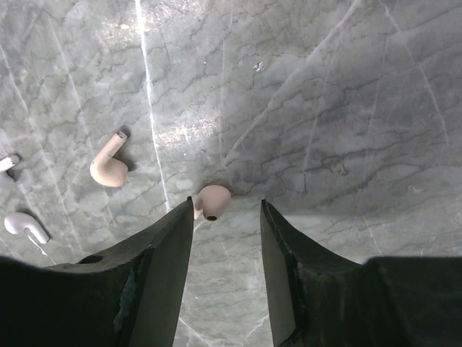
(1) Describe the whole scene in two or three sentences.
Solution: The camera looks down at a grey surface crossed by lighter veins. Two dark gripper fingers reach in from the bottom, with a small beige earbud-like item near their tips. Another beige one lies up and to the left, and paler ones sit near the left edge.
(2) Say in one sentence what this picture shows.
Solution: A few pale objects that look like wireless earbuds lie on a grey veined surface, with one near the tips of a black gripper.
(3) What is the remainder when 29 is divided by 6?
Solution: The remainder is 5.
(4) from the fingertips, is the white earbud at 25,225 under 200 mm away
Write 1 for yes and 0 for no.
Solution: 1
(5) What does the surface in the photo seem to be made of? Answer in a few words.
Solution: Marble or marble-look material
(6) Could you estimate how far the beige earbud at 211,202 is from the fingertips of the gripper?
Solution: 11 mm
